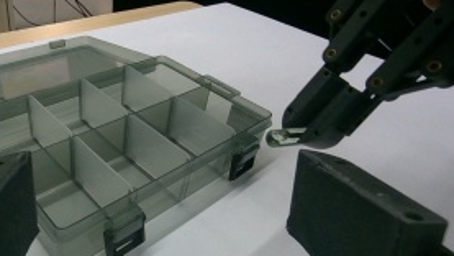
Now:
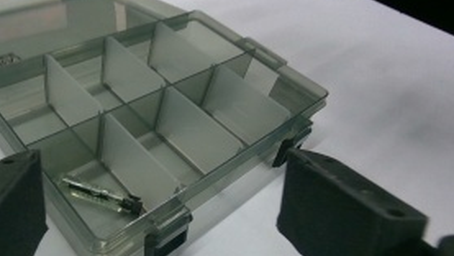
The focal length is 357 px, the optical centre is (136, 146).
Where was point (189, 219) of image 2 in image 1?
[142, 217]
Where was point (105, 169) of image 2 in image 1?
[79, 187]
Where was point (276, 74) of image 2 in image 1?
[230, 103]
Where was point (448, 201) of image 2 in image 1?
hidden
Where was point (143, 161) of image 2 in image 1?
[104, 173]
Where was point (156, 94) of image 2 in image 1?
[120, 121]
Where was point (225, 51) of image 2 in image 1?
[185, 87]
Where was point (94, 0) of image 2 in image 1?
[79, 54]
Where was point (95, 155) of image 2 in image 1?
[70, 175]
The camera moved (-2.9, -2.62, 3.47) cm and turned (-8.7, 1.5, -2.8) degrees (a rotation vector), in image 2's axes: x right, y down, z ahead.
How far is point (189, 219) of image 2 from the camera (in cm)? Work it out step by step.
Same point in image 1: (142, 217)
Lens distortion: small
With the camera's turn undone = (142, 217) rotated by (8.7, -1.5, 2.8) degrees = (131, 162)
Shift in x = 131 - 189 = -58 px
Pixels from centre = 131 - 136 = -5 px
Depth = (focal length * move right - pixels from centre * move ahead) / shift = (357 * (-2.9) - (-5) * 3.47) / (-58) = (-1035.3 - (-17.35)) / (-58) = -1017.95 / (-58) = 17.6 cm
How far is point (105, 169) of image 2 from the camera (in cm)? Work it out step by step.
Same point in image 1: (79, 187)
Lens distortion: small
With the camera's turn undone = (79, 187) rotated by (8.7, -1.5, 2.8) degrees = (69, 130)
Shift in y = 130 - 169 = -39 px
Pixels from centre = 130 - 146 = -16 px
Depth = (focal length * move down - pixels from centre * move ahead) / shift = (357 * (-2.62) - (-16) * 3.47) / (-39) = (-935.34 - (-55.52)) / (-39) = -879.82 / (-39) = 22.6 cm
